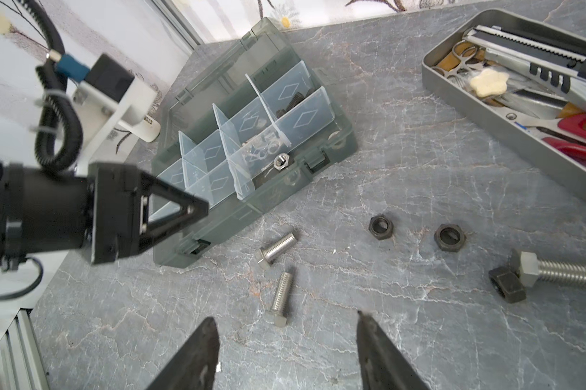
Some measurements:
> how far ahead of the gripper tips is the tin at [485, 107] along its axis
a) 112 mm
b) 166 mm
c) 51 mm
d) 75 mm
b) 166 mm
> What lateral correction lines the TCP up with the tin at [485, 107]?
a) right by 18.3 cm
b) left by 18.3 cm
a) right by 18.3 cm
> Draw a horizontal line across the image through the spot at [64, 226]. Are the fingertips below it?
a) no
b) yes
b) yes
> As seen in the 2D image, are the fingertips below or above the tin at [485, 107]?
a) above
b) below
b) below
